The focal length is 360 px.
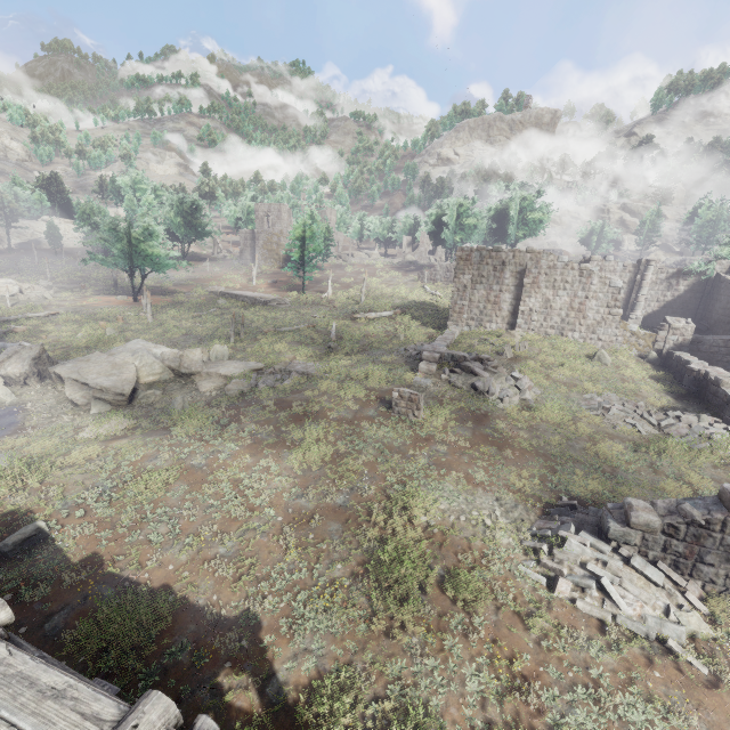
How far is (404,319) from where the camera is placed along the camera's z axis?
105 feet

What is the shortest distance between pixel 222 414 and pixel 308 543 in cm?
763

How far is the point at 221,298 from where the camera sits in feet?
153

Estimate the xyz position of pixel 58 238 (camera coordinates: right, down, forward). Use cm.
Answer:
(-6477, -2665, 7719)

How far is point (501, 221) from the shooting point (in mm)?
54688

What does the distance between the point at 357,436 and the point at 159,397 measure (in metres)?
11.0

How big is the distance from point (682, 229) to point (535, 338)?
249 feet

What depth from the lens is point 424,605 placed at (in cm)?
857

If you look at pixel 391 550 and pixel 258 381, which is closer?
pixel 391 550

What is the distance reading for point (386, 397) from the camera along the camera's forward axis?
1689 cm

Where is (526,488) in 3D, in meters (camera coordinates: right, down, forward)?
(5.45, 4.18, 12.33)

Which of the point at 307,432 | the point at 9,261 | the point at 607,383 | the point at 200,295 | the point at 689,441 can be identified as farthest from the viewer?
the point at 9,261

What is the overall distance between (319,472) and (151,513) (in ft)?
16.5

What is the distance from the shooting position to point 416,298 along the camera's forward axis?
140 feet

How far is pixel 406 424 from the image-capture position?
15.3 m

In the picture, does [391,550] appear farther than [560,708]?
Yes

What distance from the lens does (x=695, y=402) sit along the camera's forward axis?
19406 mm

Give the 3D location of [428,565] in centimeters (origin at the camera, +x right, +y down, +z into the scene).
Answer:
(165, 523, 953)

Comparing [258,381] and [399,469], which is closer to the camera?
[399,469]

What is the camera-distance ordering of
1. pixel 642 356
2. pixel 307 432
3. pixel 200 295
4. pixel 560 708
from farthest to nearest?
pixel 200 295 → pixel 642 356 → pixel 307 432 → pixel 560 708

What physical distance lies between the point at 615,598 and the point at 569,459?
619cm

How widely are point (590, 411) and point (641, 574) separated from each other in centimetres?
977

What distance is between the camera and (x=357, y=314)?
33625mm
